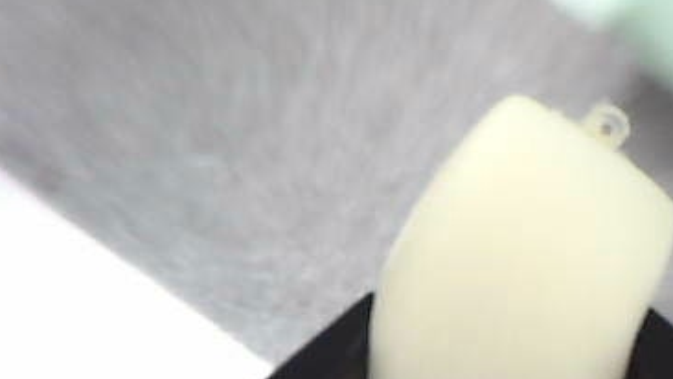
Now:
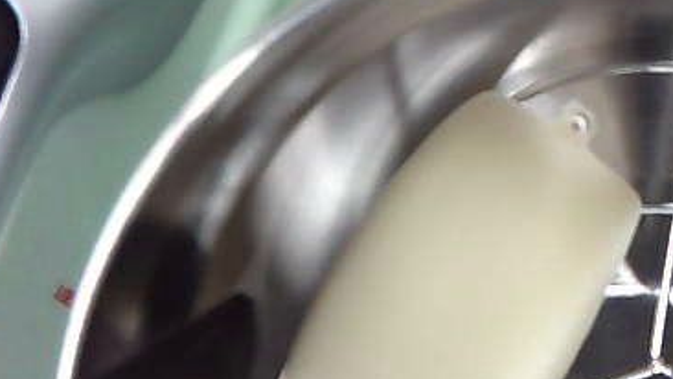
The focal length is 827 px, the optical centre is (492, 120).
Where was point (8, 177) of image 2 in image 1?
out of view
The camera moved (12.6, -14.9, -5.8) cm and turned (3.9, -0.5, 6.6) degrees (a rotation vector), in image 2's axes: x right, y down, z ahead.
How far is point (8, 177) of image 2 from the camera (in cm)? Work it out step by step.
In image 1: out of view, so can't triangulate
Depth ≈ 11.6 cm
